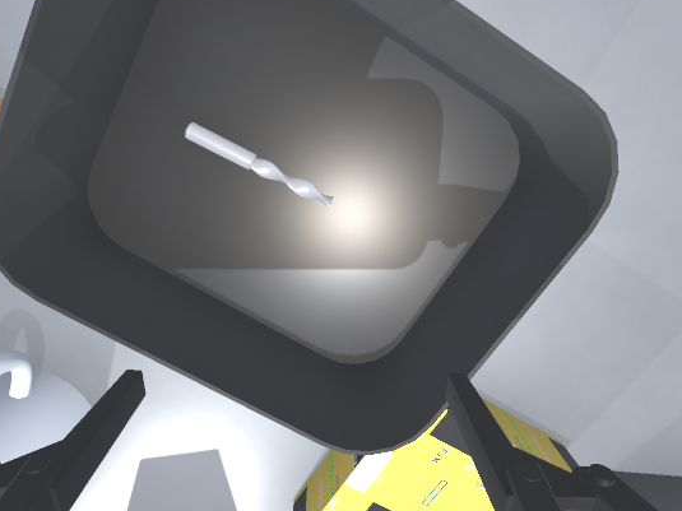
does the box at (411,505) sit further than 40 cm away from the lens no
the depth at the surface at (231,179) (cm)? 21
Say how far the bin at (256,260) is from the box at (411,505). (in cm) 16
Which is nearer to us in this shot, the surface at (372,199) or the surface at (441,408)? surface at (441,408)
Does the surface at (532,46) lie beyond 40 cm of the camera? no
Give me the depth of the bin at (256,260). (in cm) 22
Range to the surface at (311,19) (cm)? 19
